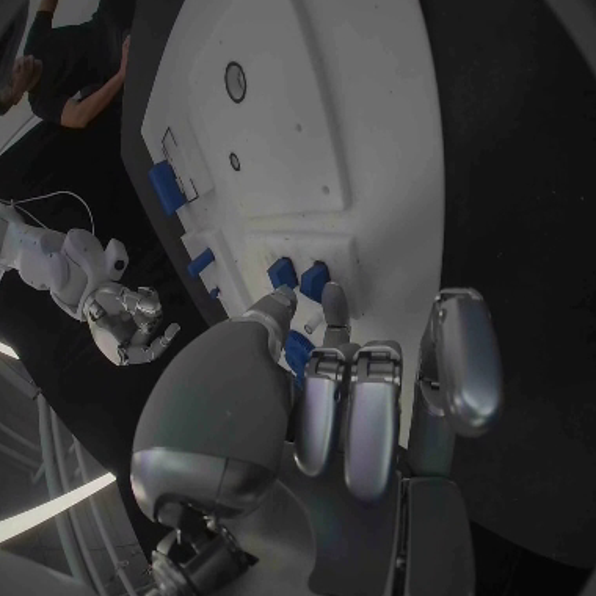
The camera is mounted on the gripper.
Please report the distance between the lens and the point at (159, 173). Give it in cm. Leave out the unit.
21.9
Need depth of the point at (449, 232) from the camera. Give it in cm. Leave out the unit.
8.2
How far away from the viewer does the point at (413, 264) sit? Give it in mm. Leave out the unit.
101
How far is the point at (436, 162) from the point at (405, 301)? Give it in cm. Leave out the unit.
6.5
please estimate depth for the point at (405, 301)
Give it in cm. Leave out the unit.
11.6
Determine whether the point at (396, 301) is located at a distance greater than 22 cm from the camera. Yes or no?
no
